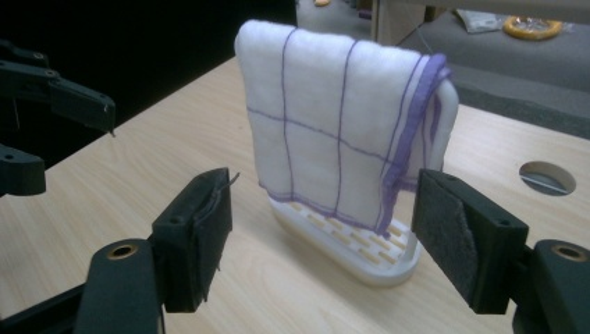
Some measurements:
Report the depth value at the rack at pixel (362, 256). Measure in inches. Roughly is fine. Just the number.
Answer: 10
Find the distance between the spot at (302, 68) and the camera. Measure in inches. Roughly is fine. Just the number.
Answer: 7
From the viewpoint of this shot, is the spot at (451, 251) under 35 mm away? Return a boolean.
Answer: false
